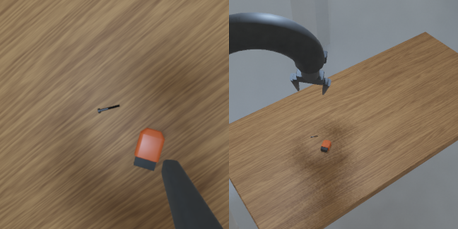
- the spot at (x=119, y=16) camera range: 30.3 cm
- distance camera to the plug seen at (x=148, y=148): 29.5 cm
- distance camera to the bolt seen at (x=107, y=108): 30.8 cm
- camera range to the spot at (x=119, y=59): 30.7 cm
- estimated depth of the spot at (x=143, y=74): 30.6 cm
